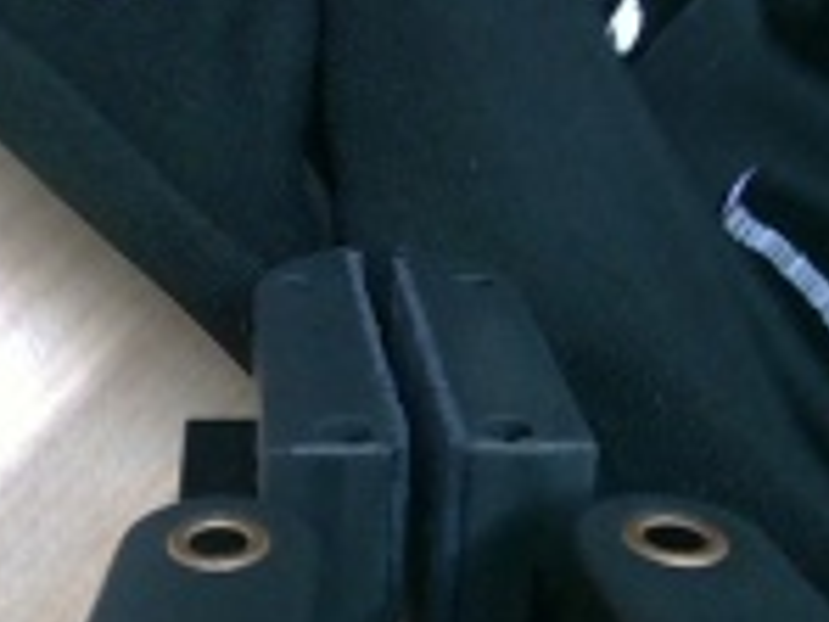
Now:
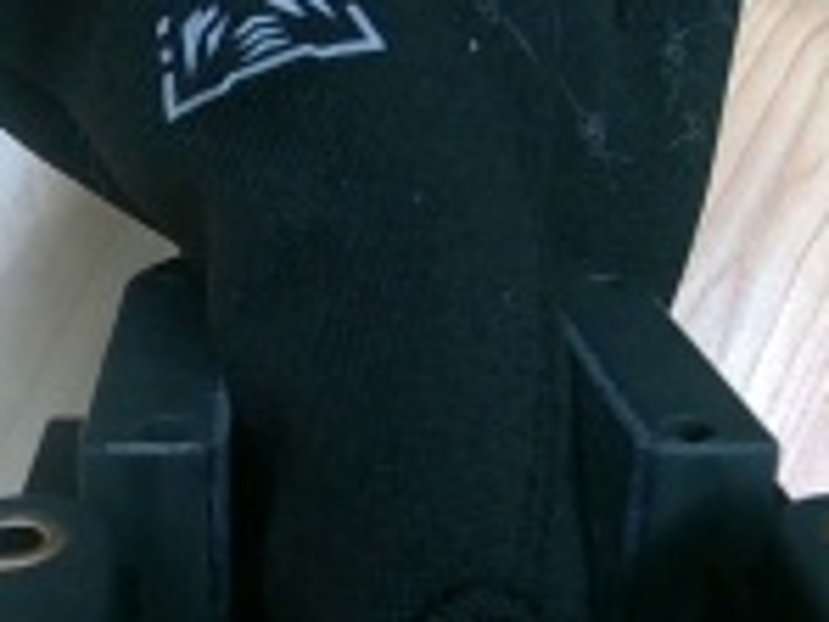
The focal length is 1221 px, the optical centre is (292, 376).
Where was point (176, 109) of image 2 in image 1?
moved
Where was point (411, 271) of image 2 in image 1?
moved
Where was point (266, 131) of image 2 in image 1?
moved
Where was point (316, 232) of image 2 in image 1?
moved
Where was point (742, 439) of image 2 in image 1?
on the gripper
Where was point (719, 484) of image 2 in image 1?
on the gripper
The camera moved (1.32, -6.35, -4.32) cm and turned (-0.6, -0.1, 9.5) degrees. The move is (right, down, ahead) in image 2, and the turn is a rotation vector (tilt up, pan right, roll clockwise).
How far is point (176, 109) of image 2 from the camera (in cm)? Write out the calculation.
In image 1: it moved, so can't triangulate
Depth ≈ 9.8 cm
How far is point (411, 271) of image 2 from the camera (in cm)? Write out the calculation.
In image 1: it moved, so can't triangulate
Depth ≈ 8.8 cm
